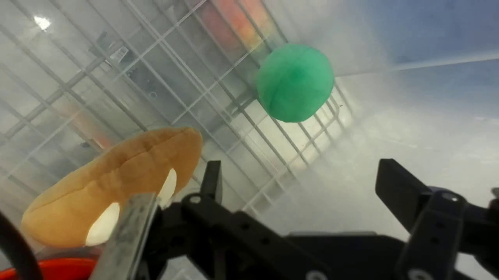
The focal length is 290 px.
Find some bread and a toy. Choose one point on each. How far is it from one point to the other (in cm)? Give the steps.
Bread: at (117, 186), depth ≈ 21.5 cm
Toy: at (296, 83), depth ≈ 22.6 cm
Offset across the image ≈ 15.8 cm
Depth offset = 22.6 - 21.5 = 1.1 cm
Straight-line distance = √(offset across the image² + depth offset²) = √(15.8² + 1.1²) = 15.8 cm
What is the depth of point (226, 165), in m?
0.300
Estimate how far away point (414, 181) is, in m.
0.130
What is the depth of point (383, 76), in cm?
23.6
